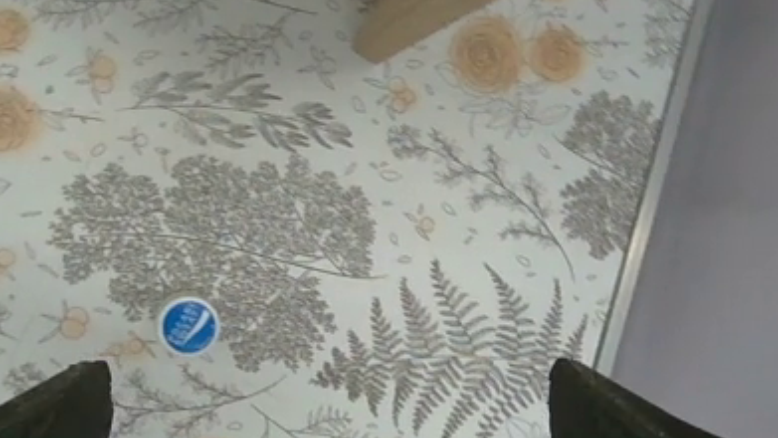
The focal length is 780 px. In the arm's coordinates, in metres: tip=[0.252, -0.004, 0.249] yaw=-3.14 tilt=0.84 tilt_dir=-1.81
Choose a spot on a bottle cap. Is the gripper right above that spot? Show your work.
Bottle cap: at (186, 319)
Spot straight below the gripper: (205, 285)
Offset right in the picture ≈ -0.010 m
Offset up in the picture ≈ -0.015 m
Picture right, in the arm's axes = (cos(yaw), sin(yaw)) = (cos(-3.14), sin(-3.14)) = (-1.000, -0.002)
Picture up, in the arm's axes = (-sin(yaw), cos(yaw)) = (0.002, -1.000)
Move = offset right × picture right + offset up × picture up = -0.010 × (-1.000, -0.002) + (-0.015) × (0.002, -1.000) = (0.010, 0.015) m
Goal = tip + move = (0.252, -0.004) + (0.010, 0.015) = (0.262, 0.011) m
Length of the move = √(0.010² + 0.015²) = 0.018 m
Lined up (within 0.02 m)? 0.018 < 0.02, so yes
